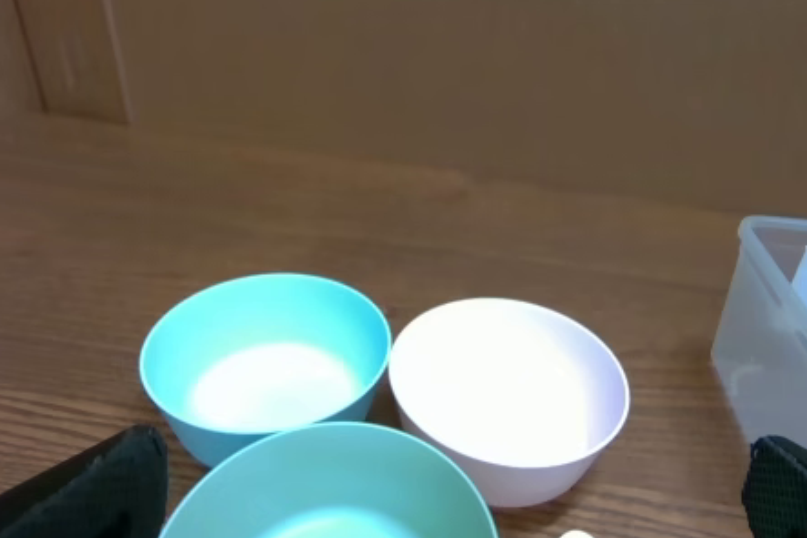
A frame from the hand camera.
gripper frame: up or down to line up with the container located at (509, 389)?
Down.
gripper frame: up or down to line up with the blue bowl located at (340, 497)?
Down.
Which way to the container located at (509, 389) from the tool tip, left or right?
Right.
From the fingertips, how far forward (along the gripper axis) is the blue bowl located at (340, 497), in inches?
~4.4 in.
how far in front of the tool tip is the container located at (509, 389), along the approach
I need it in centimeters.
~20.0 cm.
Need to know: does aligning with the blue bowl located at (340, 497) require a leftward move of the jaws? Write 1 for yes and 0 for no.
1
